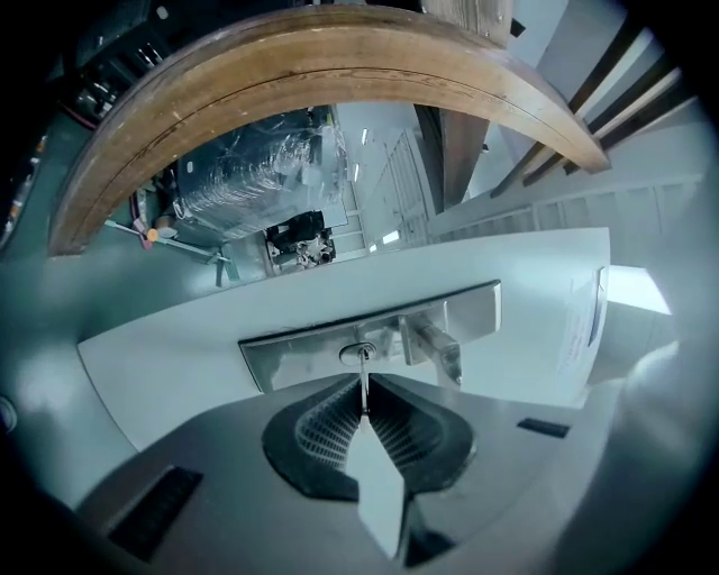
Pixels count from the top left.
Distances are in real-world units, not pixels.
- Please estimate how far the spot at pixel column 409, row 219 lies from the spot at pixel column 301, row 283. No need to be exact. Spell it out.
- three hundred thirty-five centimetres
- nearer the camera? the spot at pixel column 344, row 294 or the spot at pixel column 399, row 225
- the spot at pixel column 344, row 294
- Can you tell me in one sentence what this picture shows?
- A gripper holds a key up to the lock on a metal plate with a handle, fixed to a pale panel, with a curved wooden piece and a cluttered room behind it.
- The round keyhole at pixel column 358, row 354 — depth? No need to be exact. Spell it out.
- seventeen centimetres
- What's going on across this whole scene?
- A wide fisheye view shows a gripper with dark ribbed fingers holding a key at a lock on a shiny metal plate. The plate and its handle are mounted on a pale panel. Beyond it are a curved wooden piece, something wrapped in clear plastic, and a room with white walls and a greenish floor.
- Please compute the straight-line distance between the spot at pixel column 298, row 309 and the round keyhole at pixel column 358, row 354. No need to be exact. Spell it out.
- eight centimetres
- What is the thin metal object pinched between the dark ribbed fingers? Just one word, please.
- Key
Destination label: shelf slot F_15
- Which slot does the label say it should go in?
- It should go in shelf slot F_15.
